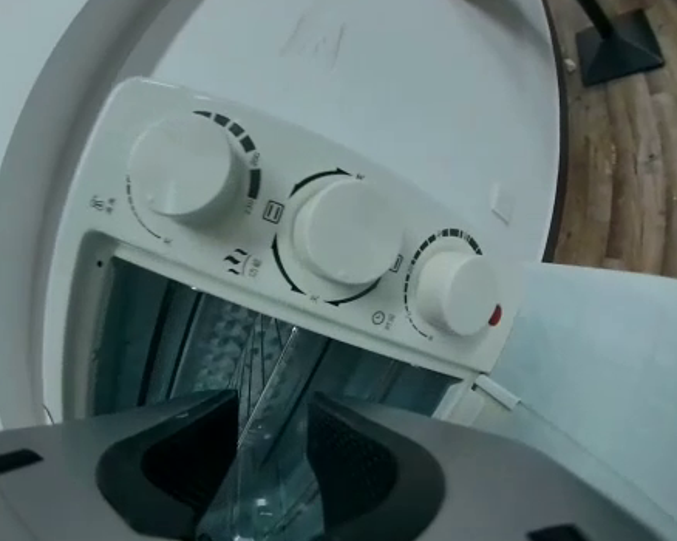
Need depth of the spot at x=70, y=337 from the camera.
5.9 cm.
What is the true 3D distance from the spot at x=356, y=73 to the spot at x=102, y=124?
59.9 cm.
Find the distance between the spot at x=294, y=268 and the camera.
8.8 cm.
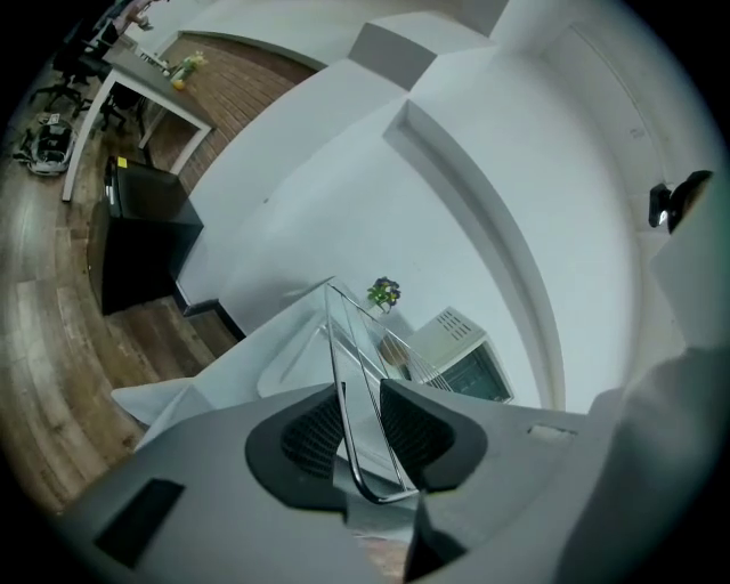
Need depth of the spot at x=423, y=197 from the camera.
69.9 cm.
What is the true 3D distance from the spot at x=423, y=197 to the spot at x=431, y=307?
51.0 cm.
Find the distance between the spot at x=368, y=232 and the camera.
73.8 cm.
